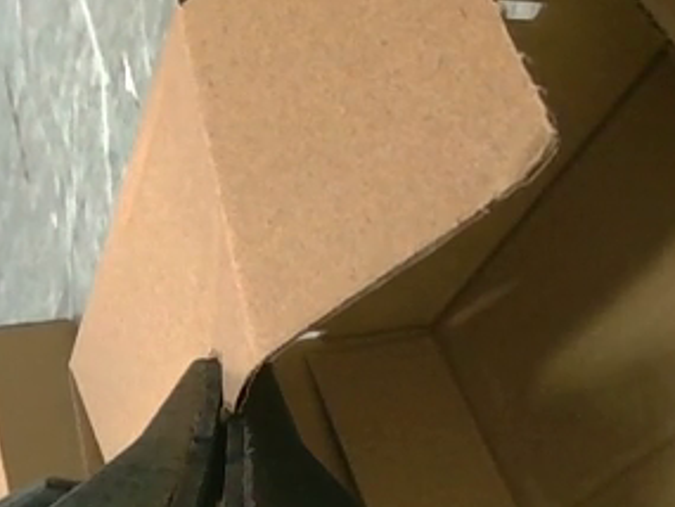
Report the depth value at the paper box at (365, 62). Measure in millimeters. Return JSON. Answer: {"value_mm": 103}
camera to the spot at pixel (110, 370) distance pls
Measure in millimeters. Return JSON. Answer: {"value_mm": 185}
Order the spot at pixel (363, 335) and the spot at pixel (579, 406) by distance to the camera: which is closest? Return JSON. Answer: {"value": "spot at pixel (579, 406)"}
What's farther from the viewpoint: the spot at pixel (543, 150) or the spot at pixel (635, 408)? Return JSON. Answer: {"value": "spot at pixel (635, 408)"}
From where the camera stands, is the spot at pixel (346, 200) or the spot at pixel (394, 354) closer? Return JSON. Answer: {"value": "spot at pixel (346, 200)"}
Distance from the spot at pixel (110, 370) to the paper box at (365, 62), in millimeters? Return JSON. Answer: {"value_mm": 105}
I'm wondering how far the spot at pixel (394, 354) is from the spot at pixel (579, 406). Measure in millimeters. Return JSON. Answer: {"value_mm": 53}
